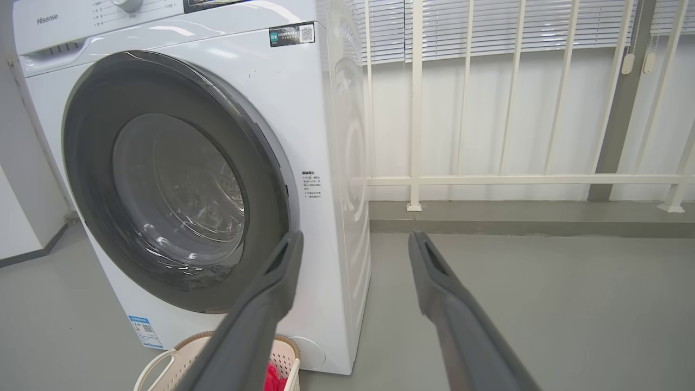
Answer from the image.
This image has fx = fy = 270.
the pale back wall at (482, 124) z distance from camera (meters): 1.20
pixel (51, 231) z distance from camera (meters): 1.41
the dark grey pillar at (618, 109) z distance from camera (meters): 0.98
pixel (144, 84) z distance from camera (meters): 0.40
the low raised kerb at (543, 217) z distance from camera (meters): 1.19
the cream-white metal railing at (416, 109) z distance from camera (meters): 1.15
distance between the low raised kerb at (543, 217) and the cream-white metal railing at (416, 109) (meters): 0.77
